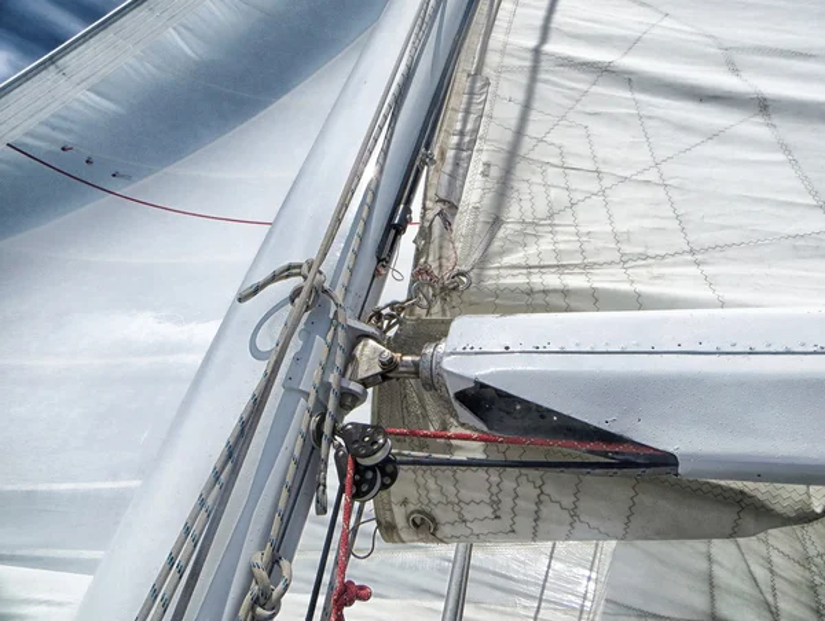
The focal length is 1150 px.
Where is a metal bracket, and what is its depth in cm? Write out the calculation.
Location: (380, 364)
Endpoints: (349, 363), (417, 367)
Apparent span = sqrt((417 - 349)^2 + (367 - 363)^2) = 68 px
True span: about 7.6 cm
Distance = focal length * true span / apparent span = 1150 * 7.6 / 68 = 128.5 cm
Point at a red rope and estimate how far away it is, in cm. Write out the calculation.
Location: (524, 440)
Endpoints: (387, 432), (662, 451)
Apparent span = sqrt((662 - 387)^2 + (451 - 432)^2) = 276 px
True span: about 29.4 cm
Distance = focal length * true span / apparent span = 1150 * 29.4 / 276 = 122.5 cm
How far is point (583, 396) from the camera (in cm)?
113.7
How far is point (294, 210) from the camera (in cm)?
147.4
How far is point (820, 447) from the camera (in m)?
1.068
